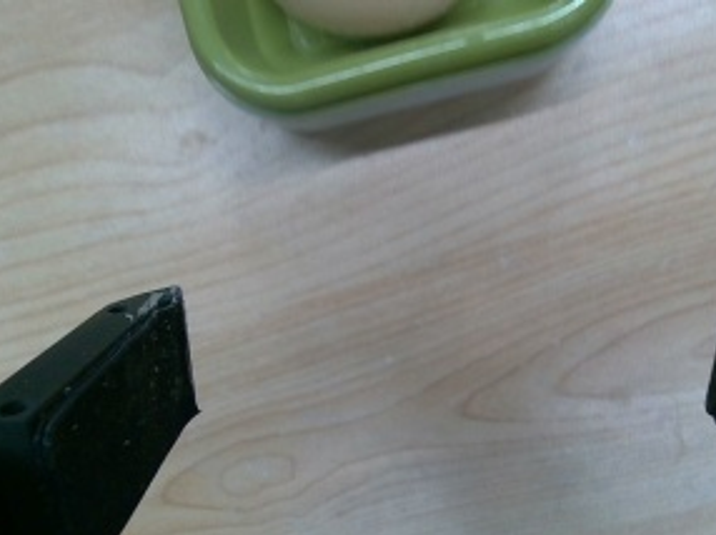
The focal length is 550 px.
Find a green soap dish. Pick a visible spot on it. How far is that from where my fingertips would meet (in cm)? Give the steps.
Where the fingertips would meet: pixel (439, 336), depth ≈ 11.4 cm
Green soap dish: pixel (316, 81), depth ≈ 11.4 cm
Ahead = object depth - fingertip depth = 11.4 - 11.4 = 0.0 cm
Right of the fingertips ≈ -2.6 cm
Down from the fingertips ≈ -5.4 cm
Total distance = sqrt(ahead^2 + right^2 + down^2) = sqrt(0.0^2 + (-2.6)^2 + (-5.4)^2) = 6.0 cm
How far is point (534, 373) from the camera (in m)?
0.155
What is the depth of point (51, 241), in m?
0.160
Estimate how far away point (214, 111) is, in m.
0.150
